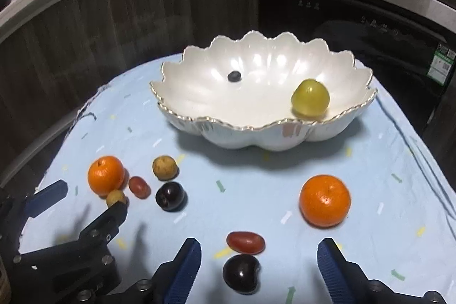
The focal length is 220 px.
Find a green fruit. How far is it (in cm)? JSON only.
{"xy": [310, 97], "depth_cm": 23.9}
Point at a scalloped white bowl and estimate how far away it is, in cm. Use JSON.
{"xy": [220, 129], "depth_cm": 17.6}
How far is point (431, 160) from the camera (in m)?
0.23
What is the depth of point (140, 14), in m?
0.38
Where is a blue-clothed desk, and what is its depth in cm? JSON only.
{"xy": [381, 257], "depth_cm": 16.3}
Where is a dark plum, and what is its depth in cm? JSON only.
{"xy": [242, 273], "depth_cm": 14.4}
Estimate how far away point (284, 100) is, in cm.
29.7
